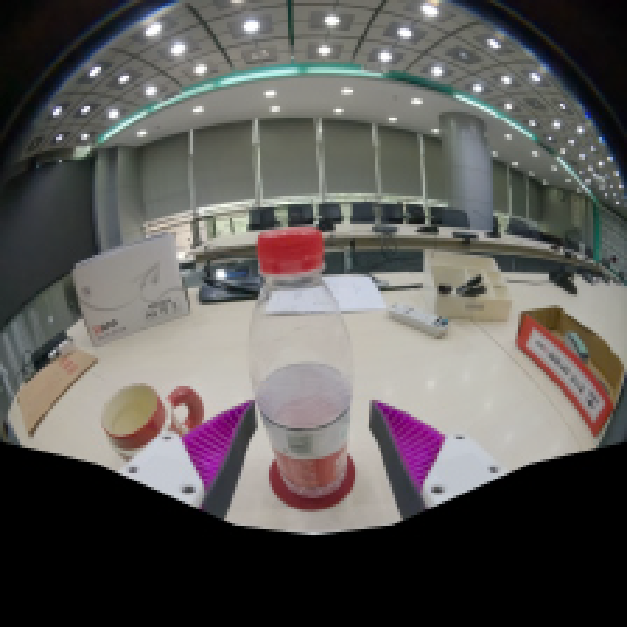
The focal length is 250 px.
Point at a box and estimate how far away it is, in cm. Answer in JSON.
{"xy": [121, 289], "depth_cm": 45.1}
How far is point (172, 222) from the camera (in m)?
4.25
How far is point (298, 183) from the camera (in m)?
4.65
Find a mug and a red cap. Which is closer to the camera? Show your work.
Mug: pixel (135, 415), depth ≈ 16.5 cm
Red cap: pixel (292, 250), depth ≈ 10.5 cm
Compare the depths: 10.5 < 16.5
Answer: red cap
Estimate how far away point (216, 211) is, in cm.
445.7
